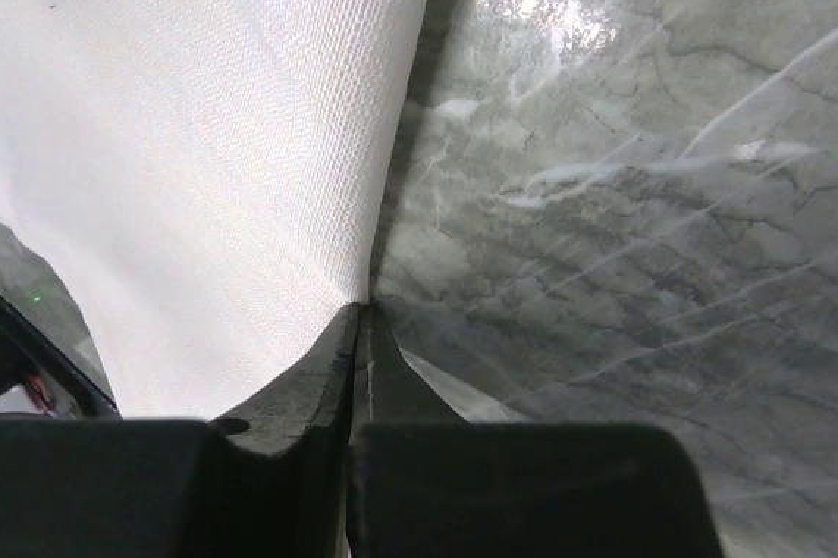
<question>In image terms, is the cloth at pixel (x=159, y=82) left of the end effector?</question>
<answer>yes</answer>
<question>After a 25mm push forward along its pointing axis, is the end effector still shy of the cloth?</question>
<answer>yes</answer>
